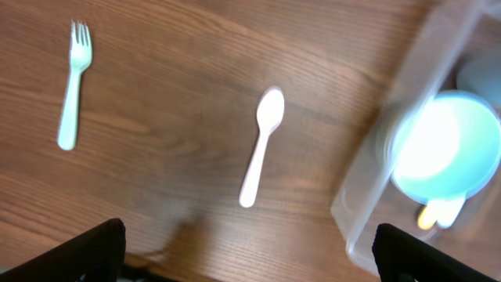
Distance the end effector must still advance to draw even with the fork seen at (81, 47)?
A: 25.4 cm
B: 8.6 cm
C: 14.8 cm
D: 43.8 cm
A
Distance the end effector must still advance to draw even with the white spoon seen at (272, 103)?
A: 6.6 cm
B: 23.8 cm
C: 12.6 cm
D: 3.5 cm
B
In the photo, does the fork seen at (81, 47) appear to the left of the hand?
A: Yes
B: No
A
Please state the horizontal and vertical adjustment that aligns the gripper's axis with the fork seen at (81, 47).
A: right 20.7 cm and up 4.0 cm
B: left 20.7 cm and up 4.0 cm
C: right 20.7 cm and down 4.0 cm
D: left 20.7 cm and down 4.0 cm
B
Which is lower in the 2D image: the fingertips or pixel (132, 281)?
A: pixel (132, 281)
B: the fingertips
A
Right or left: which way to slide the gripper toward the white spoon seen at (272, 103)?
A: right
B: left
A
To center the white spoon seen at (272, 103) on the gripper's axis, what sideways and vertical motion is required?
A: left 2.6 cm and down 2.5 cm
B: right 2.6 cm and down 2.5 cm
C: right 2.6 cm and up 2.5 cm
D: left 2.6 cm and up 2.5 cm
B
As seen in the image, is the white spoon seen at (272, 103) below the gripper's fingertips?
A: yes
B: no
B
